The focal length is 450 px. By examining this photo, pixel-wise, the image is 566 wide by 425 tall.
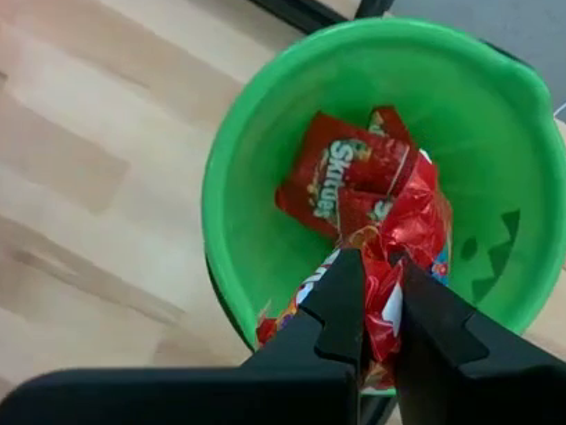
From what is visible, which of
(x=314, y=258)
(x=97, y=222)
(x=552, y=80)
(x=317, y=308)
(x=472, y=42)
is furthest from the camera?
(x=552, y=80)

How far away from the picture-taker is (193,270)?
13.16 inches

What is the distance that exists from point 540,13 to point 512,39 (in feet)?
0.344

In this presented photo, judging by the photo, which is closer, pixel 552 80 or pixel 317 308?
pixel 317 308

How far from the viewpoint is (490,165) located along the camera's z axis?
23.6cm

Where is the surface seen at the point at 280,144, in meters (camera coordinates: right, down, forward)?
(-0.001, -0.041, 0.271)

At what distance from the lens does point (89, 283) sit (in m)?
0.336

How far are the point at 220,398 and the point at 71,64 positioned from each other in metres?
0.339

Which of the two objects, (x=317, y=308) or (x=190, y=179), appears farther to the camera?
(x=190, y=179)

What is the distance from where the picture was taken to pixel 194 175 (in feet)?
1.075

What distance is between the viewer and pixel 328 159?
0.910 ft

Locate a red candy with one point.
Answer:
(395, 248)

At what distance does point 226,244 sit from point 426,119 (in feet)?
0.479

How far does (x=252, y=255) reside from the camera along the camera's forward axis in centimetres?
22.6

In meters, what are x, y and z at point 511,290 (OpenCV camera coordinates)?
(0.113, 0.038, 0.210)

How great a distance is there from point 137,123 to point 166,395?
313 mm

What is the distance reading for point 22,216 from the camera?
13.10 inches

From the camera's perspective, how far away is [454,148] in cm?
25.9
